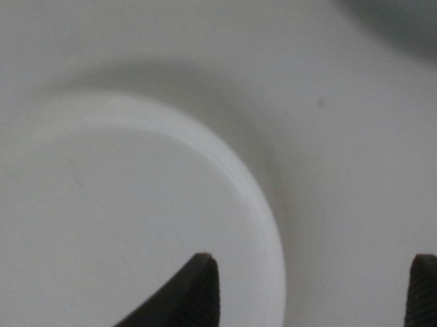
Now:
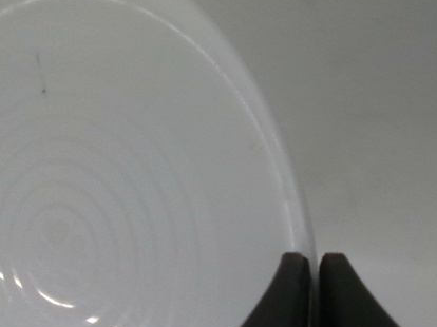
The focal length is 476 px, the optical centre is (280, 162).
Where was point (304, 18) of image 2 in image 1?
[30, 19]
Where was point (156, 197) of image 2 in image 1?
out of view
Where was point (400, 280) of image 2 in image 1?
[137, 238]
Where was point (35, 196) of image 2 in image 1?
out of view
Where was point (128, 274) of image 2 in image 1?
out of view
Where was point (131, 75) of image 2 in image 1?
out of view
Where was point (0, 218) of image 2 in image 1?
out of view
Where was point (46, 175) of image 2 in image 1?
out of view
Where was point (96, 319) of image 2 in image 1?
out of view
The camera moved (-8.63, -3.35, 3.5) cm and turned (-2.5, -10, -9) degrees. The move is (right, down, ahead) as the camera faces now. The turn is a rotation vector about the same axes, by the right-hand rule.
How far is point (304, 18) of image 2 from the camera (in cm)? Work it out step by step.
In image 1: (30, 19)
Lens distortion: small
Without the rotation = (30, 19) rotated by (2.5, 10, 9) degrees = (150, -23)
Parallax in x = 150 - 304 = -154 px
Pixels from centre = 150 - 280 = -130 px
Depth = (focal length * move right - pixels from centre * move ahead) / parallax = (476 * (-8.63) - (-130) * 3.5) / (-154) = (-4107.88 - (-455)) / (-154) = -3652.88 / (-154) = 23.7 cm
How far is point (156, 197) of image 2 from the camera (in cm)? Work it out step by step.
In image 1: out of view, so can't triangulate
Estimated depth ≈ 14.0 cm
